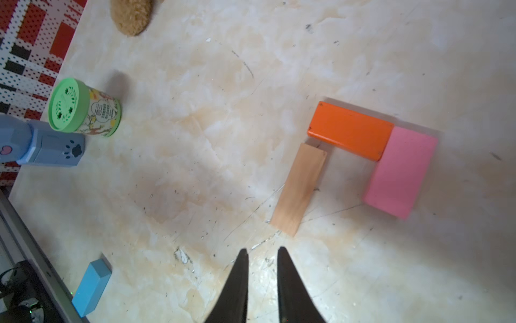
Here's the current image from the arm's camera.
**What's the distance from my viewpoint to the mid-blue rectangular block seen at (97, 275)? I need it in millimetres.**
232mm

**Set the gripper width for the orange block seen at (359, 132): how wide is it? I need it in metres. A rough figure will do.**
0.03m

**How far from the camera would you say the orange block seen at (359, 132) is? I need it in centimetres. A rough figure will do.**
15cm

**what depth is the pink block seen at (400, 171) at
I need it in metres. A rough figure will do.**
0.13m

